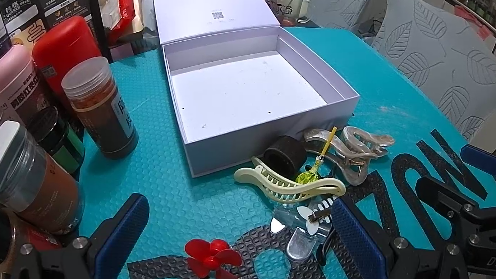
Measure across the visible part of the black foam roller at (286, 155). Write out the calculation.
Real size ≈ 3.9 cm
Edges: (270, 145), (302, 166)
Size in the image = √((302 − 270)² + (166 − 145)²) = 38 px
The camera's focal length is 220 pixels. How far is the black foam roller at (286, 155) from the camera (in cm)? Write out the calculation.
Depth = focal length × real size / size in the image = 220 × 3.9 / 38 = 22.6 cm
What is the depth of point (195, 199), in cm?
22.1
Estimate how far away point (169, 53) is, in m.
0.344
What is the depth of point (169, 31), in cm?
33.9
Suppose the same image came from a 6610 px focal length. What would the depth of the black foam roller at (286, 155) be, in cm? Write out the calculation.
Depth = focal length × real size / size in the image = 6610 × 3.9 / 38 = 678.4 cm
